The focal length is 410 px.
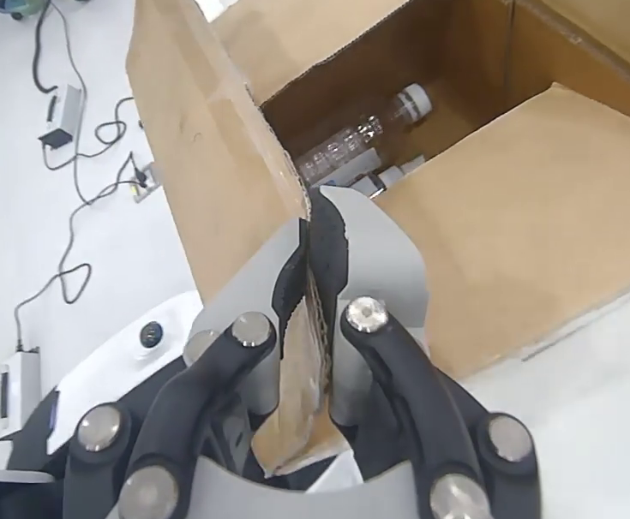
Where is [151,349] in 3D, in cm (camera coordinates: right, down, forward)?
(-29.5, 16.2, 72.5)

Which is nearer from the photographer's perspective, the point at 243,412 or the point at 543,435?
the point at 243,412

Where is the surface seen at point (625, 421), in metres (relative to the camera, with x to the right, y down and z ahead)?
(0.205, 0.110, 0.273)

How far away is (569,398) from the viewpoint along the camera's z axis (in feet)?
0.95

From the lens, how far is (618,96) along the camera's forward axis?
0.18 m

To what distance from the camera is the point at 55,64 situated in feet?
5.91

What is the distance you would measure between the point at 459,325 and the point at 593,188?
8.6cm

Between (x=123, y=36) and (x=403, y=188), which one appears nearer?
(x=403, y=188)

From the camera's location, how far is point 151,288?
3.995 feet

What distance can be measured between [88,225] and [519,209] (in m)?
1.50

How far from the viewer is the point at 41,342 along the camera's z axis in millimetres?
1317

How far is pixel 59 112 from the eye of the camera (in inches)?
60.26

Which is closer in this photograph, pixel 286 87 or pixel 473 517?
pixel 473 517

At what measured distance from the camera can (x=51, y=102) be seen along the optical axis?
5.158ft

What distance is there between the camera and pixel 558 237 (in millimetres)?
176

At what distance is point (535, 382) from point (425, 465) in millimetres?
280

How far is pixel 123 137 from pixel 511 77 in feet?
4.95
